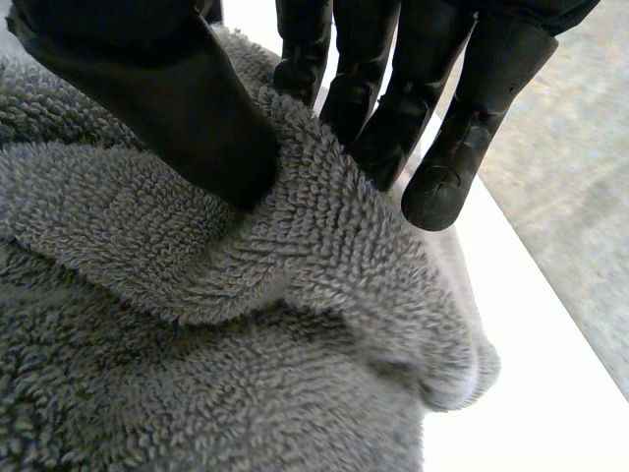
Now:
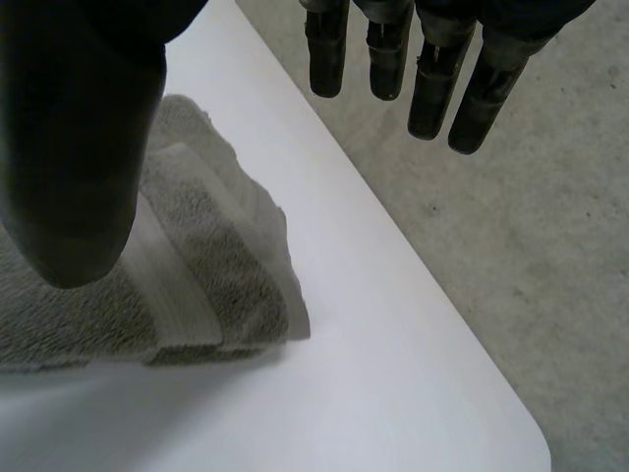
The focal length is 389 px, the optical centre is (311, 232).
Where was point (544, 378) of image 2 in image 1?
out of view
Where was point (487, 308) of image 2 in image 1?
out of view
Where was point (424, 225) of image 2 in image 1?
out of view
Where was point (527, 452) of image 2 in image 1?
out of view
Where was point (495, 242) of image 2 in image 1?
out of view
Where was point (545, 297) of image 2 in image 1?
out of view
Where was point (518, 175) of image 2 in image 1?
out of view
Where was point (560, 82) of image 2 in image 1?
out of view
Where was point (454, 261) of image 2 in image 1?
out of view
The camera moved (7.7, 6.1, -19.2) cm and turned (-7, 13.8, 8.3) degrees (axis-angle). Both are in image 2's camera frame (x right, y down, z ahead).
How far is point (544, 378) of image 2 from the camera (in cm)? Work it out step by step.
Same point in image 1: out of view, so can't triangulate
Depth by eye ≈ 65.2 cm
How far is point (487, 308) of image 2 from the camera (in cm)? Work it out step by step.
Same point in image 1: out of view, so can't triangulate
Depth by eye ≈ 68.7 cm
